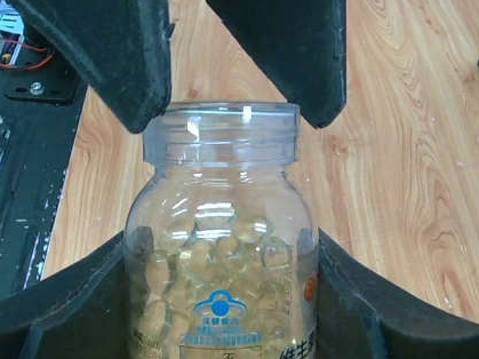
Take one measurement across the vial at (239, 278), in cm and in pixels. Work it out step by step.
Actual span ≈ 4.5 cm
Opposite edges: (128, 278), (317, 278)
Span in the image = 317 - 128 = 189 px
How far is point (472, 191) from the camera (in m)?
0.464
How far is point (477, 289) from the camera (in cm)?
40.2
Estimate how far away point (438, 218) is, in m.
0.440
